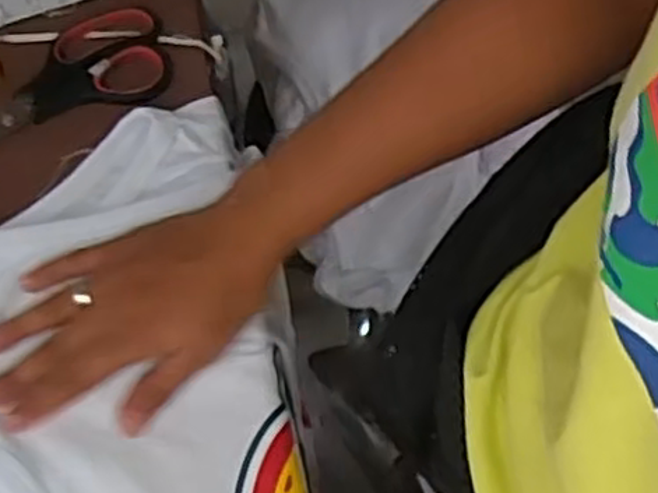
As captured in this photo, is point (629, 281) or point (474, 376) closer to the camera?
point (629, 281)

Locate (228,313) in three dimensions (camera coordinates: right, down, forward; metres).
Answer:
(-0.050, 0.033, 0.450)

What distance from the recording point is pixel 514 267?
1.279 feet

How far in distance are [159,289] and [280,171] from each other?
8.3cm

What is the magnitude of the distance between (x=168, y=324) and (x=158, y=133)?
130 mm

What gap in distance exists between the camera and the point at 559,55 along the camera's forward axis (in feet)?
1.380

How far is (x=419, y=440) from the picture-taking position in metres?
0.390

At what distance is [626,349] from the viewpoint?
24.0cm

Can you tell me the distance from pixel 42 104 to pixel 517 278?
1.009ft

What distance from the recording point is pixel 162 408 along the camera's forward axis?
1.491 feet

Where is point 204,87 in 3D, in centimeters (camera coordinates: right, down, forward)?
(-7.7, -9.7, 55.8)

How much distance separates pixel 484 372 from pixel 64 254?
0.789ft

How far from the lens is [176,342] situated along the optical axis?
17.58 inches

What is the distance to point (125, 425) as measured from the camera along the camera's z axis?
0.444m

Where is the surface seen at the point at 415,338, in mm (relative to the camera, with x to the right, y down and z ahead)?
(39, 42, 423)

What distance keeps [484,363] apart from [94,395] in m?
0.201

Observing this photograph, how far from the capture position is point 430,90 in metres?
0.429

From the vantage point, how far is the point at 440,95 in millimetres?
429

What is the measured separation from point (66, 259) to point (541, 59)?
10.11 inches
